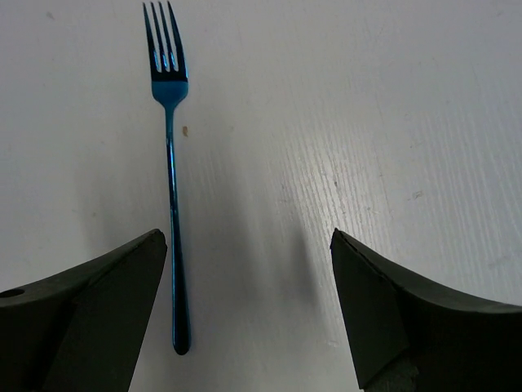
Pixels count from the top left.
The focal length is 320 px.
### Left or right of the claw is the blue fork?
left

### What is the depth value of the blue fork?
20.5 centimeters

